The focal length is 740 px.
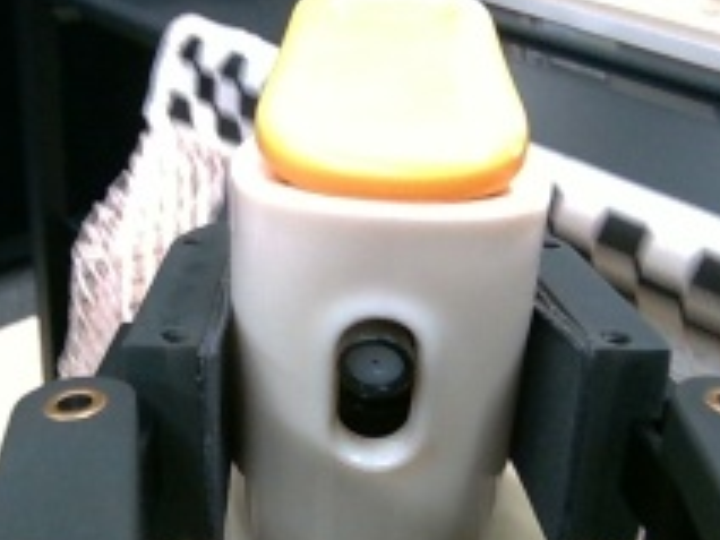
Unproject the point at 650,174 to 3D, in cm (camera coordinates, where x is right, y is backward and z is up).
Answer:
(7.2, -18.9, 2.4)

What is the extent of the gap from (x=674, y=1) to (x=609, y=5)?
7.38 inches

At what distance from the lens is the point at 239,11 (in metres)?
0.238

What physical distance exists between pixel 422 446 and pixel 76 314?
0.137 meters

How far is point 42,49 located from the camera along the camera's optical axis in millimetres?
233

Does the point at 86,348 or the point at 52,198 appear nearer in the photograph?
the point at 86,348

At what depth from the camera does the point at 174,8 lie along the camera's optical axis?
22.0cm

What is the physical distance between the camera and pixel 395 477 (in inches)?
3.12

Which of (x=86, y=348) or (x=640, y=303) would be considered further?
(x=86, y=348)

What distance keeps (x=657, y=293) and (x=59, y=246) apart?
0.211m

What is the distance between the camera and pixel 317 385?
0.075 metres

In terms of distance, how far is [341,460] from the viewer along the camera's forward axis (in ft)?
0.256

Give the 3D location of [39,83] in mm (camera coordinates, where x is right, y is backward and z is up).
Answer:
(-108, -237, 63)

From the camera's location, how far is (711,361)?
140 millimetres

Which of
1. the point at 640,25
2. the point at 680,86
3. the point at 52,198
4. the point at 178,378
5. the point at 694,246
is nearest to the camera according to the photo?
the point at 178,378

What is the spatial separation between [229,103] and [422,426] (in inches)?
4.80

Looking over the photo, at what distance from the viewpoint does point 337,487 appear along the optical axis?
8.0 centimetres

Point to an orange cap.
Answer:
(388,93)
